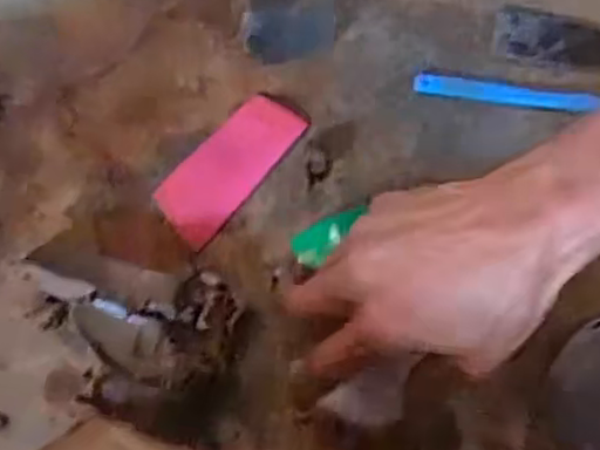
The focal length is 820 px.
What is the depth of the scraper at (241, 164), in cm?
52.5
